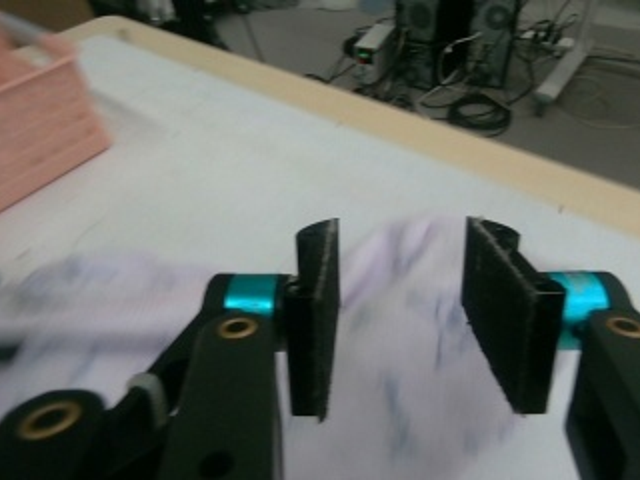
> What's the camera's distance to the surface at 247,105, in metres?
Roughly 0.429 metres.
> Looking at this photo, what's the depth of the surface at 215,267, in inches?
I'd say 11.6 inches.
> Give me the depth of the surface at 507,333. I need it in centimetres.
7.8 centimetres or so.
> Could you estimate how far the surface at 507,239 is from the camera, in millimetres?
It's roughly 89 millimetres from the lens.
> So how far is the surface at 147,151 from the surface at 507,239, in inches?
Approximately 14.4 inches.
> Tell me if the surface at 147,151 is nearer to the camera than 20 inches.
yep
